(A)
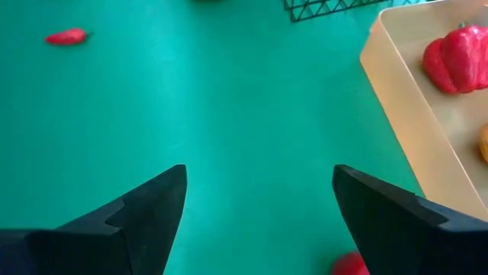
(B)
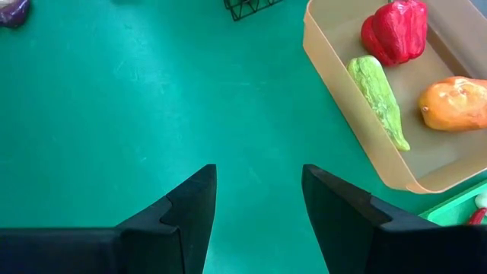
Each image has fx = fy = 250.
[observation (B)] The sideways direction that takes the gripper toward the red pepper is right.
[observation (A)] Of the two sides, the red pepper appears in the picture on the right.
